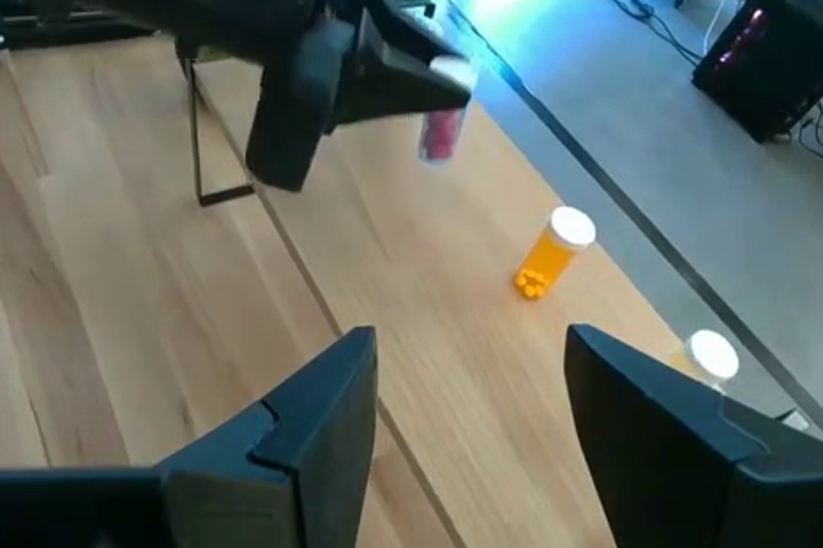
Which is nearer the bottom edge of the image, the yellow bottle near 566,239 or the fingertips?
The fingertips.
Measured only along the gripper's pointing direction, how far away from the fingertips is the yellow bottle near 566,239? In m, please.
0.203 m.
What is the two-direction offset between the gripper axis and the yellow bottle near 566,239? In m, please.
Right: 0.066 m, down: 0.050 m.
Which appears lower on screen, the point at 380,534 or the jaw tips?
The point at 380,534.
